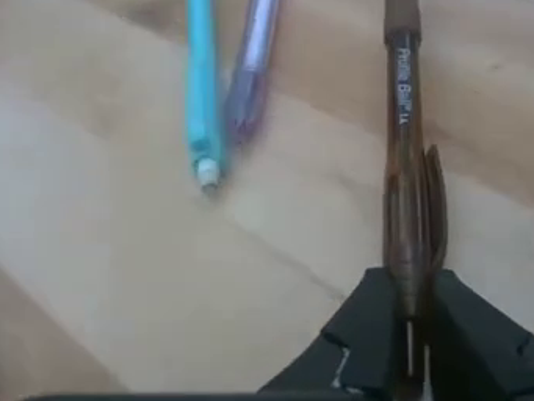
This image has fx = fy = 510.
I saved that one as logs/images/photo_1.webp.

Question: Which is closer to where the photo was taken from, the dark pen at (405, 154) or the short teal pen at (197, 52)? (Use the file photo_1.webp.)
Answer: the dark pen

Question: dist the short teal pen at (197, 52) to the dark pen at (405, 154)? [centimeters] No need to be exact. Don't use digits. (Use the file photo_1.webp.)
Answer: eight centimetres

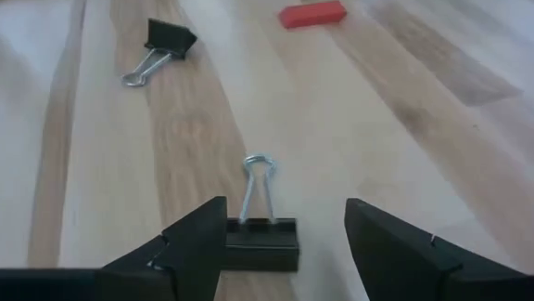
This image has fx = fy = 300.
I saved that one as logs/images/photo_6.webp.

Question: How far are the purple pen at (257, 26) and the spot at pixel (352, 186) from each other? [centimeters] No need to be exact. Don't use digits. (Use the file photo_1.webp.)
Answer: seven centimetres

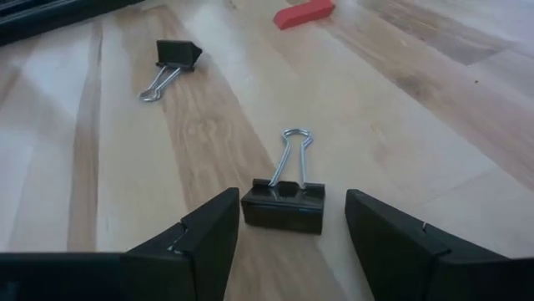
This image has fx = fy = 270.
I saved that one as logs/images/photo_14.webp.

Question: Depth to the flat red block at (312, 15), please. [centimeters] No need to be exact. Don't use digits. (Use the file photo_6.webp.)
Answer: twenty-three centimetres

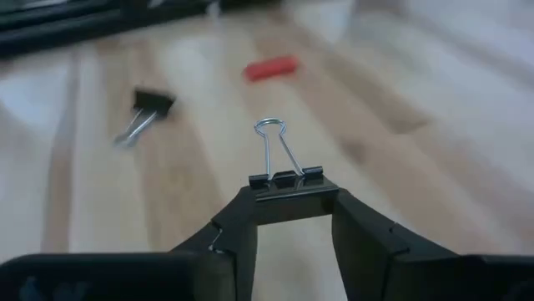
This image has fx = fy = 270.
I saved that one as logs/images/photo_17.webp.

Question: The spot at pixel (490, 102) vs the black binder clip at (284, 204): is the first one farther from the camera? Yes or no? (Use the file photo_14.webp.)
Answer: yes

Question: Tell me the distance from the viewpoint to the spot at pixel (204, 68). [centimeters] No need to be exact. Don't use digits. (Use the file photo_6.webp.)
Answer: twenty centimetres

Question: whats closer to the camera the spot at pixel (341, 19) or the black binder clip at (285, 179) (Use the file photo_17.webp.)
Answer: the black binder clip at (285, 179)

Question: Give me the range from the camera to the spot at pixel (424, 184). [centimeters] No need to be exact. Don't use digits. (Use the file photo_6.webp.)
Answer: fifteen centimetres

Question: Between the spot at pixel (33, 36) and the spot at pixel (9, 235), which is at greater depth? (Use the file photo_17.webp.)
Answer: the spot at pixel (33, 36)

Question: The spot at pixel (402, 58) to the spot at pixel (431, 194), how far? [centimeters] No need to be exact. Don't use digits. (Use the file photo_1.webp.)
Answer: four centimetres

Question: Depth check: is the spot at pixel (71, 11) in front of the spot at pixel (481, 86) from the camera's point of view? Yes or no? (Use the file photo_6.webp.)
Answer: no

